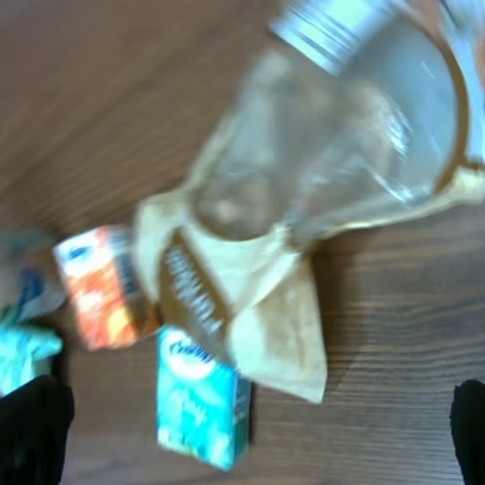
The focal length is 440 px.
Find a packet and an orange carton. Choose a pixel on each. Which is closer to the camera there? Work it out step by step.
Packet: at (391, 116), depth ≈ 15.7 cm
Orange carton: at (116, 321), depth ≈ 27.3 cm
Compare the depths: 15.7 < 27.3
Closer to the camera: packet
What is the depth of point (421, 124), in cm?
15.3
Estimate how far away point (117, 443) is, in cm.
32.6
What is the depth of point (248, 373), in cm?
19.4
